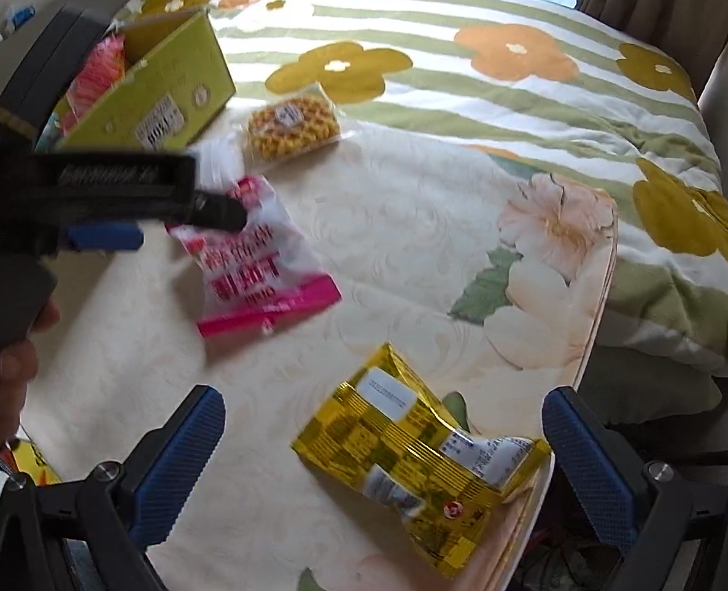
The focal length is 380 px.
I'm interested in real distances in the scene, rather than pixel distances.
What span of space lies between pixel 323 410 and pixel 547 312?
0.155 metres

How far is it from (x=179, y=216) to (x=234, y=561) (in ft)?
0.666

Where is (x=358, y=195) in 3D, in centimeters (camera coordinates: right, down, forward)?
(-0.4, -7.9, 28.9)

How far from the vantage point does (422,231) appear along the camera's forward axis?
0.874 feet

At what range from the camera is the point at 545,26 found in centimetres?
68.5

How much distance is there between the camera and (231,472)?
20.7 centimetres

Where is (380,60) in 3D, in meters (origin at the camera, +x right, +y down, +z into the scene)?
(0.030, -0.492, 0.679)

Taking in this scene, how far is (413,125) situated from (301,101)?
1.000 feet

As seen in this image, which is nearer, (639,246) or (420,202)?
(420,202)

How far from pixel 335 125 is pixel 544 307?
230 mm

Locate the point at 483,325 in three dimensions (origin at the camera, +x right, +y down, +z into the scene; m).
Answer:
(0.075, 0.019, 0.230)

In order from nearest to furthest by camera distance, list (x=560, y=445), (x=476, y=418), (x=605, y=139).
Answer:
1. (x=560, y=445)
2. (x=476, y=418)
3. (x=605, y=139)

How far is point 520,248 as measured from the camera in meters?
0.249

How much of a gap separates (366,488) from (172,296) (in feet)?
0.671

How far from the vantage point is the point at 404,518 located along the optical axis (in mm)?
162

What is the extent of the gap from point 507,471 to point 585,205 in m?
0.212

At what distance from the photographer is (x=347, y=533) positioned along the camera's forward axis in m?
0.185

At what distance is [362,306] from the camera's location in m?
0.247

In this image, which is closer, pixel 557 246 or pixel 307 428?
pixel 307 428

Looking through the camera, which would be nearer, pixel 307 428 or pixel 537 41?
pixel 307 428

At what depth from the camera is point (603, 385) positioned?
42.9cm

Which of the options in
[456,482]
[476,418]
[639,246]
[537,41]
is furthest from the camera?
[537,41]

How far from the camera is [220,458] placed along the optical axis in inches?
8.34
